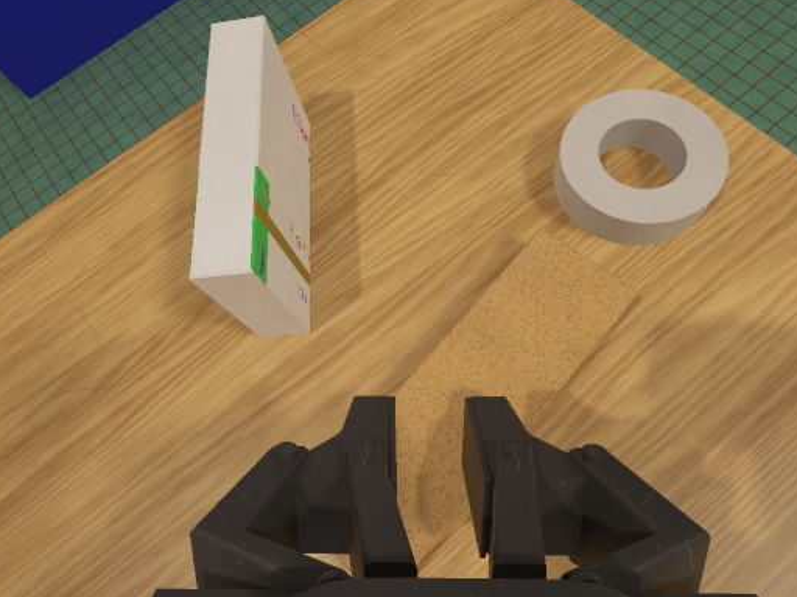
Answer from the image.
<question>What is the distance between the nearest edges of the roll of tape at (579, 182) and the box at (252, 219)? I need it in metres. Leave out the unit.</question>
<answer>0.105</answer>
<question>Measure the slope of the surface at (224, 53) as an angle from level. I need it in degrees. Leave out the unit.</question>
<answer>0</answer>
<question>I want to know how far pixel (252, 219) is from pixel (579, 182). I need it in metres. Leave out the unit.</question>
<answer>0.123</answer>
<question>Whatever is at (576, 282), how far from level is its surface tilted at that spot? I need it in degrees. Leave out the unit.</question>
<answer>0</answer>
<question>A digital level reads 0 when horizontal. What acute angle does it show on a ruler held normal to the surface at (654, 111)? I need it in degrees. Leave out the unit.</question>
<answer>89</answer>
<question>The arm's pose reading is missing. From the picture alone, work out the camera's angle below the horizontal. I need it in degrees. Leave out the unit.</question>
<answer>69</answer>
